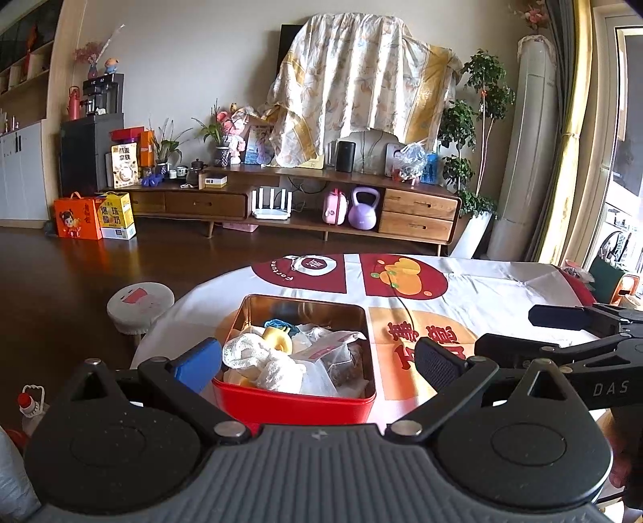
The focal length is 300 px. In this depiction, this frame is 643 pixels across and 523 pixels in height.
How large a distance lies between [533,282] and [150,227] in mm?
2330

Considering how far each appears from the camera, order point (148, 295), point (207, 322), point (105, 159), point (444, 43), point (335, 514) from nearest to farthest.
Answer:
point (335, 514) → point (207, 322) → point (148, 295) → point (444, 43) → point (105, 159)

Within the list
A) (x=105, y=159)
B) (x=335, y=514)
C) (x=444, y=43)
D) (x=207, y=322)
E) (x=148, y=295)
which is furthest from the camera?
(x=105, y=159)

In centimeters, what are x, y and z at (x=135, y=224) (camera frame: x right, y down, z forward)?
(-141.6, -34.1, 200.4)

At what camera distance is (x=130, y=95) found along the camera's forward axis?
1.737 meters

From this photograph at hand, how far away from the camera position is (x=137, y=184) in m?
1.808

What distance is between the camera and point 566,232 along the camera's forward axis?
1.500 meters

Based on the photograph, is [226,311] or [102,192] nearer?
[226,311]

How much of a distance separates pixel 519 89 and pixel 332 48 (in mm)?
1322

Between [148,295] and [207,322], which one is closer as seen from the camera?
[207,322]

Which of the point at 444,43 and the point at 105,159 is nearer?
the point at 444,43

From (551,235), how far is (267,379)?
2033 mm

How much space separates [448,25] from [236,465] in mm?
2426

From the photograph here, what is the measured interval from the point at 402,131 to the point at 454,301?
155.5 centimetres

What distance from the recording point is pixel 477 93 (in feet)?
5.185

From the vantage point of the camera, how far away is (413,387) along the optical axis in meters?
0.383

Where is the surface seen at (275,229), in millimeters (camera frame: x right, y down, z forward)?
(-310, -283, 2150)

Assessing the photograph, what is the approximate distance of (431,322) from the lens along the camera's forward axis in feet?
1.756

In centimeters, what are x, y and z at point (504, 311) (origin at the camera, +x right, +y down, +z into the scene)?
(41.9, 9.7, 58.4)

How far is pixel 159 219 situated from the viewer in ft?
6.876

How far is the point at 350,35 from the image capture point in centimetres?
152.4

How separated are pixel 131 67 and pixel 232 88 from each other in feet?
3.105

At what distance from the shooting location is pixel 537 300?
0.638 metres
